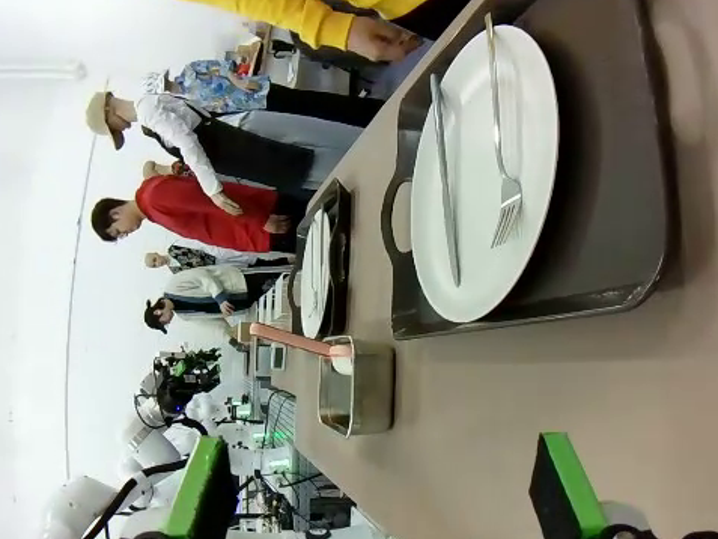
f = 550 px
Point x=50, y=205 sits 474.1 centimetres from the camera.
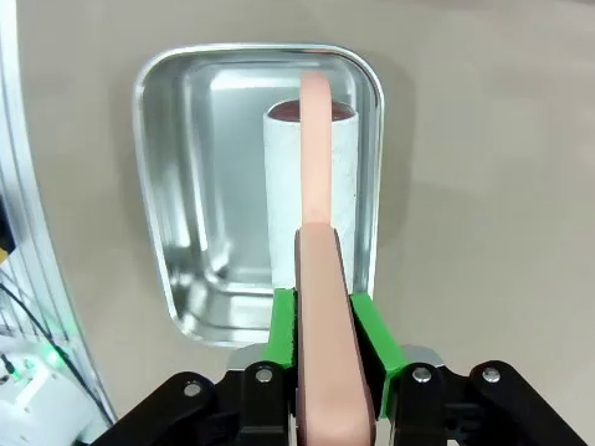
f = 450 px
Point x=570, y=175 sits 27.0 centimetres from the camera.
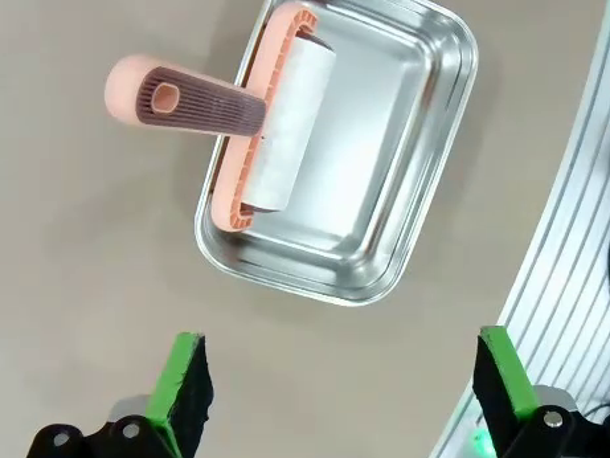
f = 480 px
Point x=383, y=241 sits 31.9 centimetres from the camera.
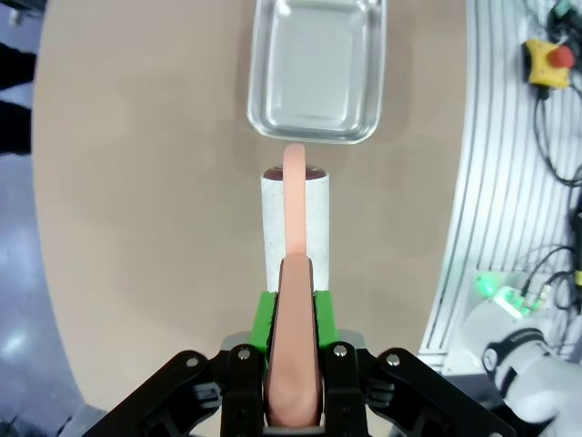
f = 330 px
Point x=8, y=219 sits 135.2 centimetres from the camera.
